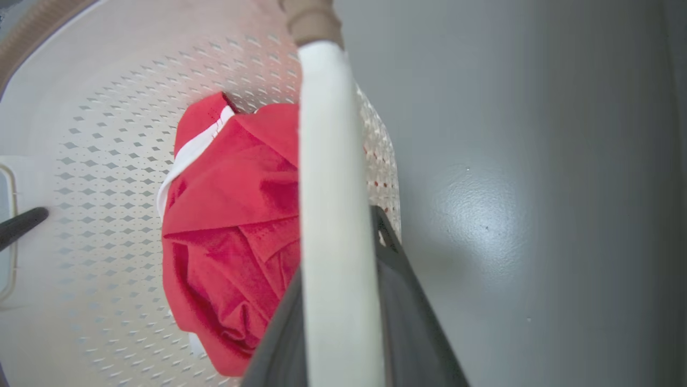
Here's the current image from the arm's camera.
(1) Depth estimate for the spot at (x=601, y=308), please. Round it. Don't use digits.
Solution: sixteen centimetres
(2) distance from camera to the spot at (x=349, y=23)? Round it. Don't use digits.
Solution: twenty-four centimetres
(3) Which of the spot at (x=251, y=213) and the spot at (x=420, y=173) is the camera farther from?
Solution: the spot at (x=420, y=173)
